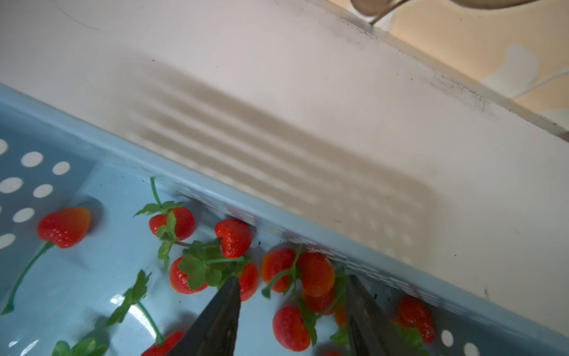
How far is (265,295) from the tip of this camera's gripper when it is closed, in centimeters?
5.4

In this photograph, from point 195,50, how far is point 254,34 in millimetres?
61

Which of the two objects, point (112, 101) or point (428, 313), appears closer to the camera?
point (428, 313)

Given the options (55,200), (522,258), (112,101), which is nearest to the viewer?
(55,200)

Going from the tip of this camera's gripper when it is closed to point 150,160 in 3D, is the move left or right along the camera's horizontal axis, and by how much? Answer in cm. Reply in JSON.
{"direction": "left", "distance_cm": 5.5}

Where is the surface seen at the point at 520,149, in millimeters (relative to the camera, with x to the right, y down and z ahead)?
(260, -27, 221)

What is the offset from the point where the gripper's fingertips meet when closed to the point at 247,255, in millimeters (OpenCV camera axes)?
(-29, 3, 50)

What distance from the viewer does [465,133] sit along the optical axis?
0.703 feet

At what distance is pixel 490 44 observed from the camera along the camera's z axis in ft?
0.74

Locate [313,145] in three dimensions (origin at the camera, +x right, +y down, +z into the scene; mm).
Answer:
(26, -26, 183)

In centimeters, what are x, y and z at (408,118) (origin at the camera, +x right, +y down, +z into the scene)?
(12.8, -5.5, 20.7)

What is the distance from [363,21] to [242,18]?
145 millimetres

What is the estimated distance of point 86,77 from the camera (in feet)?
0.55

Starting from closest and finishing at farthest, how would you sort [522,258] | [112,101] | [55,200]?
[55,200] → [112,101] → [522,258]

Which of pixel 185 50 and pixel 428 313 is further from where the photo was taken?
pixel 185 50

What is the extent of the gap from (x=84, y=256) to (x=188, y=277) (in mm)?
76

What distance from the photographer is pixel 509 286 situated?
0.579 ft

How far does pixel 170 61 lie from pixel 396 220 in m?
0.24

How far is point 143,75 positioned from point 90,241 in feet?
0.43

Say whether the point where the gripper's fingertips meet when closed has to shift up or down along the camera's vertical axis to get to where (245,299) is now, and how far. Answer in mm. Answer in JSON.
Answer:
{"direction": "down", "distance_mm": 30}

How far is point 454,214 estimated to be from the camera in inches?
7.34

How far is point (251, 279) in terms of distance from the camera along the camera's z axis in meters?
0.14

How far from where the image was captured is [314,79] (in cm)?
20.2

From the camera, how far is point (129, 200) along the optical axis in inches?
5.72

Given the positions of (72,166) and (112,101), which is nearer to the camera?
(72,166)

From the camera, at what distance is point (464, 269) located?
174 millimetres

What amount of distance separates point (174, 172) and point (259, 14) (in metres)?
0.21
